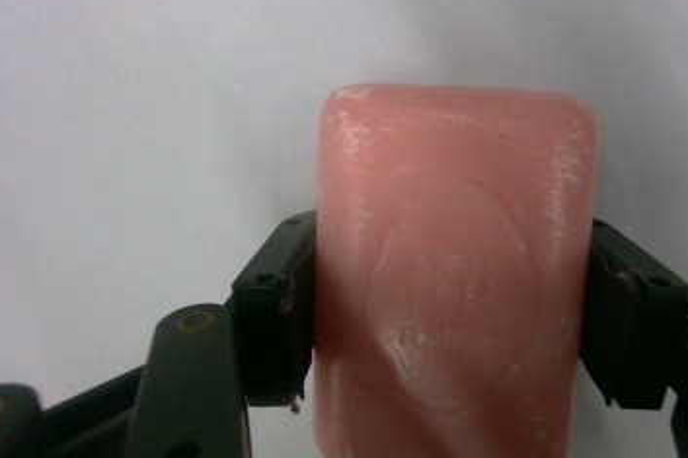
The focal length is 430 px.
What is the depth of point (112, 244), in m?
0.113
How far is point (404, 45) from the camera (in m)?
0.105
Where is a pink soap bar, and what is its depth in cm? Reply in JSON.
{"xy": [458, 164], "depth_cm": 6.8}
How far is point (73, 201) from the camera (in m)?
0.112
